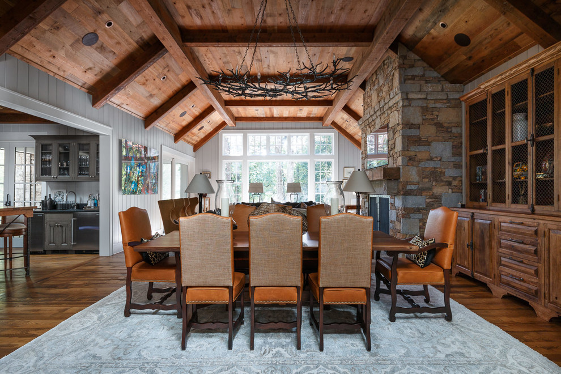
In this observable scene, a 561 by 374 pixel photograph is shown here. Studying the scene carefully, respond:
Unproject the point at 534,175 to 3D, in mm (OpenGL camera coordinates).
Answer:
(2532, 110, -2797)

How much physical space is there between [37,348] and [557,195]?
4454mm

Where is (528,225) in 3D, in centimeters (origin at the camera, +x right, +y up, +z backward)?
(236, -37, -267)

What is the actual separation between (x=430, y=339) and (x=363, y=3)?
12.5 ft

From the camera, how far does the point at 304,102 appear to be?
793 centimetres

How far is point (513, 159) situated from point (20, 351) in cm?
480

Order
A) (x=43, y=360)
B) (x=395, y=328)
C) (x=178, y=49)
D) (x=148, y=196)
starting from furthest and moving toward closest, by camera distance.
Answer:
1. (x=148, y=196)
2. (x=178, y=49)
3. (x=395, y=328)
4. (x=43, y=360)

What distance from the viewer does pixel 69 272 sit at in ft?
13.1

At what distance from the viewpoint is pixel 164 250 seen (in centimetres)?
226

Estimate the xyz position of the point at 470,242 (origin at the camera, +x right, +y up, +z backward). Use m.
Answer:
(2.32, -0.68, -3.43)

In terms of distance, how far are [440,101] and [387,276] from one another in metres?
3.10

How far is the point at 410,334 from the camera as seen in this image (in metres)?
2.26

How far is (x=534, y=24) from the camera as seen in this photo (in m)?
2.79

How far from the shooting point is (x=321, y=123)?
9.81 m

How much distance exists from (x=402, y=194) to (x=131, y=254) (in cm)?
367

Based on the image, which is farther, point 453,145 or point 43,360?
point 453,145

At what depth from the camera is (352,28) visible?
165 inches

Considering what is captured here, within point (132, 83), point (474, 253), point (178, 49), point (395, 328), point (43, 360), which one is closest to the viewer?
point (43, 360)

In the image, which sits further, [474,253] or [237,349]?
[474,253]

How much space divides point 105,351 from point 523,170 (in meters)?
4.23

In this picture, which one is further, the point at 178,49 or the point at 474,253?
the point at 178,49

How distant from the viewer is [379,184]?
16.2ft

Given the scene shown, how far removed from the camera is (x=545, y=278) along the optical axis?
247cm
